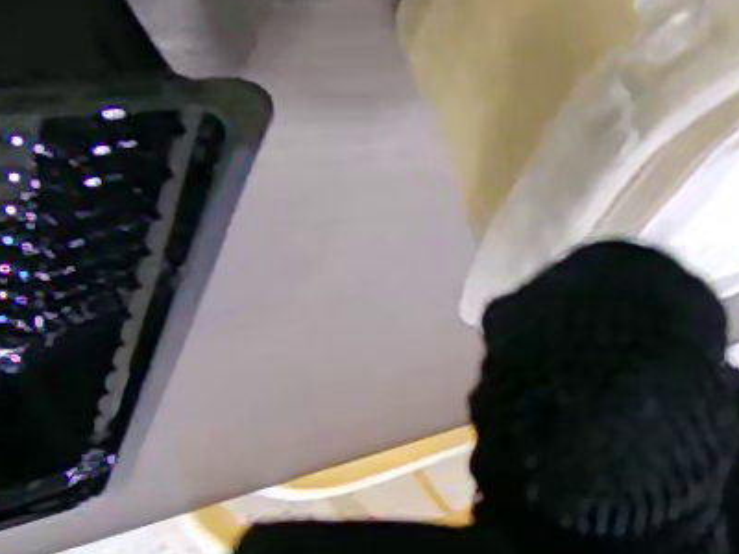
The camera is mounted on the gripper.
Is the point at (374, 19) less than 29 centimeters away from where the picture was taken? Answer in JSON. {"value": true}
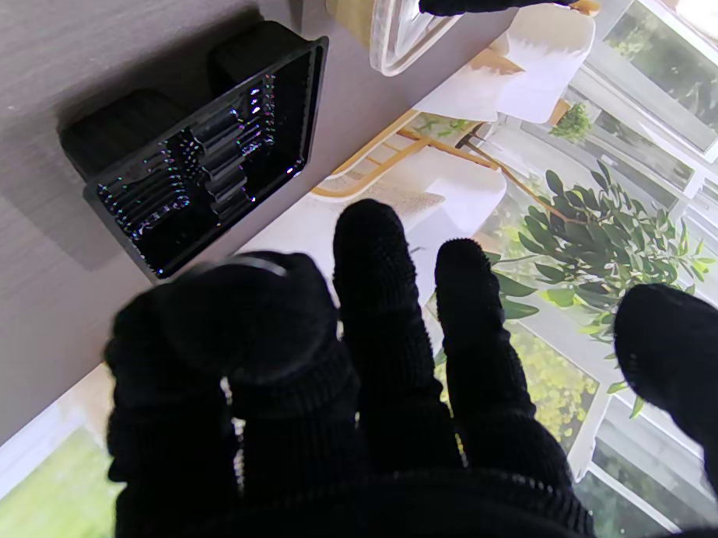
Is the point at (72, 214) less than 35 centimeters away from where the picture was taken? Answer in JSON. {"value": true}
